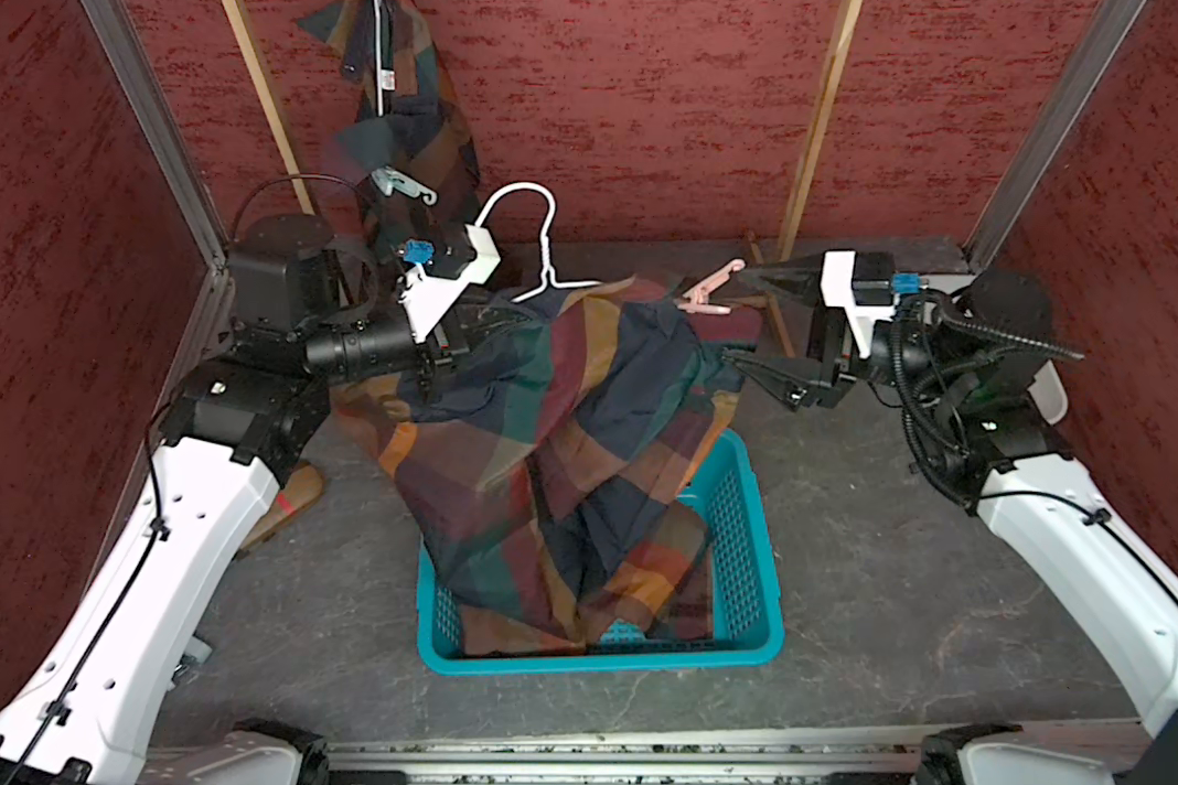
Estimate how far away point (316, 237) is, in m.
0.532
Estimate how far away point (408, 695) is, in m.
0.825
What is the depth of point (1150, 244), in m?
0.913
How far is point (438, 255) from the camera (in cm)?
53.5
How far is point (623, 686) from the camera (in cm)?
83.3
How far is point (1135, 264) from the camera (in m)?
0.942
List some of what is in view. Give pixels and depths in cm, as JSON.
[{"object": "mint green clothespin", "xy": [387, 179], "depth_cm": 69.8}, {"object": "plaid long-sleeve shirt", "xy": [543, 458], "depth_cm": 76.8}, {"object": "teal plastic basket", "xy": [748, 619], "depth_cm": 81.6}]
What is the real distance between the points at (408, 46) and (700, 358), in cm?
42.2
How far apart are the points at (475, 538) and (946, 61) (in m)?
0.830
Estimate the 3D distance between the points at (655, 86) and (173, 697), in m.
0.895
